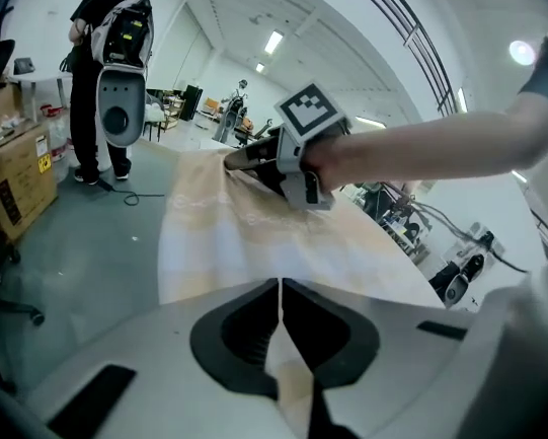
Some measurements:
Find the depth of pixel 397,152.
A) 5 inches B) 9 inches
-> A
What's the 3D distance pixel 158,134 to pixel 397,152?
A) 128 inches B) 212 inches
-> A
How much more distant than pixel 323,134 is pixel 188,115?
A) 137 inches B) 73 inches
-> A
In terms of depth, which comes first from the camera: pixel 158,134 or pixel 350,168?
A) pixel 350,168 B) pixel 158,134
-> A
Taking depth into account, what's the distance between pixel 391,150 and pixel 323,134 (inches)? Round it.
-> 3 inches.
